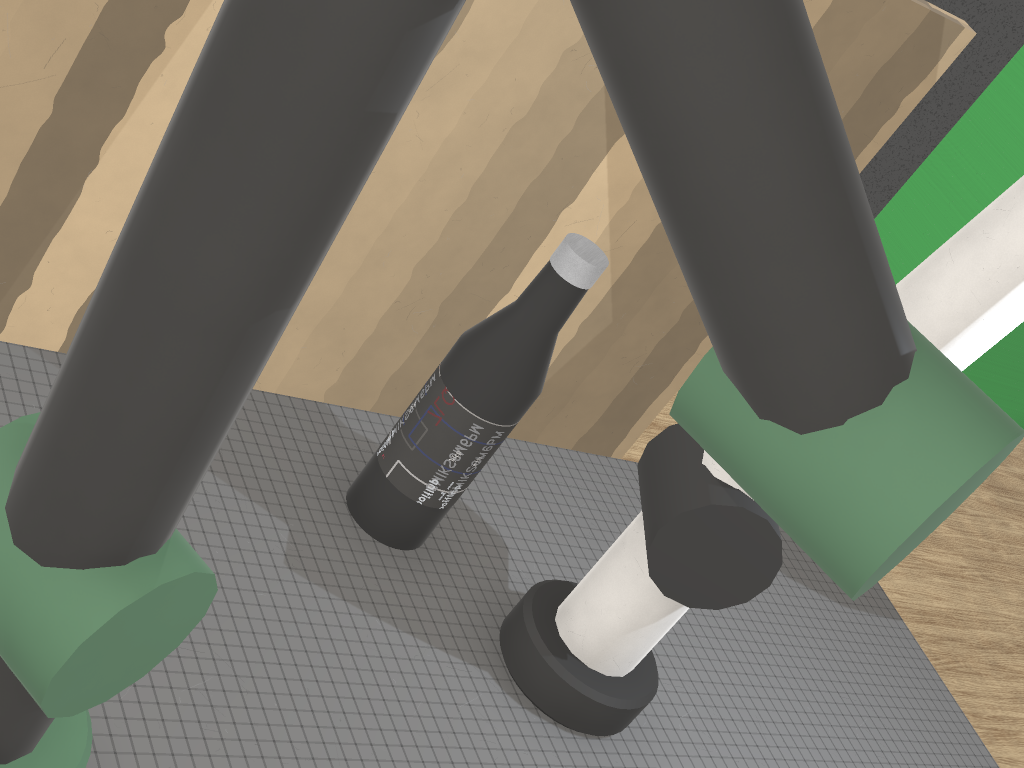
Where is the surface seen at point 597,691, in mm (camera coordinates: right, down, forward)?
(51, 185, 1008)

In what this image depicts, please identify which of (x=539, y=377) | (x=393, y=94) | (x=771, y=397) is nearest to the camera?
(x=393, y=94)

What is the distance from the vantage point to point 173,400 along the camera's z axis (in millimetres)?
594

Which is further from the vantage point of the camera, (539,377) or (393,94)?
(539,377)

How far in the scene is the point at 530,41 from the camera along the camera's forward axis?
1261 millimetres

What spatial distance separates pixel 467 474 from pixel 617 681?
157 mm

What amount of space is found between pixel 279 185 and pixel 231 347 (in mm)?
74

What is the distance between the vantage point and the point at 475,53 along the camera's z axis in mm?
1250

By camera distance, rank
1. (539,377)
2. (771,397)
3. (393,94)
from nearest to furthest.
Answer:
(393,94), (771,397), (539,377)

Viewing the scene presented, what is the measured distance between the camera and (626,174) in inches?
55.17

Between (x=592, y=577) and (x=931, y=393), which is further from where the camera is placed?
(x=592, y=577)

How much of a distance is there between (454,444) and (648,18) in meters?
0.551

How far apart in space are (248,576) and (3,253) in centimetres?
39.4

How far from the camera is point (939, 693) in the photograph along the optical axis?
4.350 ft

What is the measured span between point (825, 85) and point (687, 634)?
71.0 centimetres

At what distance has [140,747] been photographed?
823 mm

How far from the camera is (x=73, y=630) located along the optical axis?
64.3 cm

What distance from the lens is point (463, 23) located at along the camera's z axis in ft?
4.021

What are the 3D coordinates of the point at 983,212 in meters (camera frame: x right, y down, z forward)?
(0.250, -0.091, 0.891)

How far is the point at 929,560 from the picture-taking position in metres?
3.030

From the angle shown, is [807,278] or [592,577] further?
[592,577]

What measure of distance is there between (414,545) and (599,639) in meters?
0.137

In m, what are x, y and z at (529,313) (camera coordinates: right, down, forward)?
(0.010, -0.041, 0.983)
